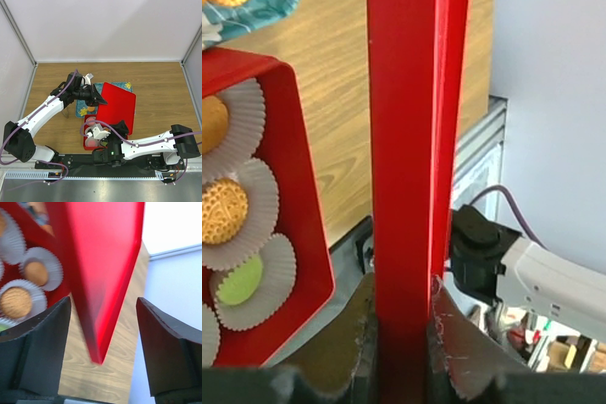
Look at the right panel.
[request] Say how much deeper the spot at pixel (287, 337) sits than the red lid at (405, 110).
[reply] 27.7 cm
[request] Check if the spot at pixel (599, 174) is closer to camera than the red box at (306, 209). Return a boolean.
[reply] False
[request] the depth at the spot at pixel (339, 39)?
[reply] 41.4 cm
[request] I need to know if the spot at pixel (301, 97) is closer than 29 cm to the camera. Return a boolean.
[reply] False
